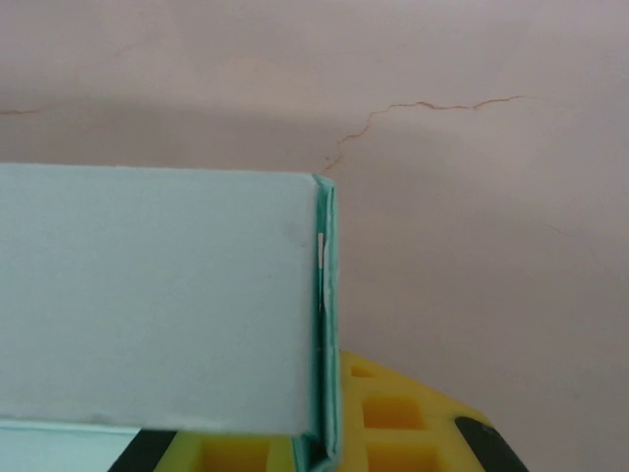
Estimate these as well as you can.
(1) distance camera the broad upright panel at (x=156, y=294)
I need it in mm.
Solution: Looks like 56 mm.
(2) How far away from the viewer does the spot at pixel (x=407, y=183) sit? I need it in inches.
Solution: Estimated at 6.7 in.
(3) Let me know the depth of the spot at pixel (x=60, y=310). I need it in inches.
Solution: Close to 2.2 in.
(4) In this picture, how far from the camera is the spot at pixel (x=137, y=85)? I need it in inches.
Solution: Somewhere near 7.5 in.
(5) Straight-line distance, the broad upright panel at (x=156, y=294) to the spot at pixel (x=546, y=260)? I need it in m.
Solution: Around 0.158 m, point to point.
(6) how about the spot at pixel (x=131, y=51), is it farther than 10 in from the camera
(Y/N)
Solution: N
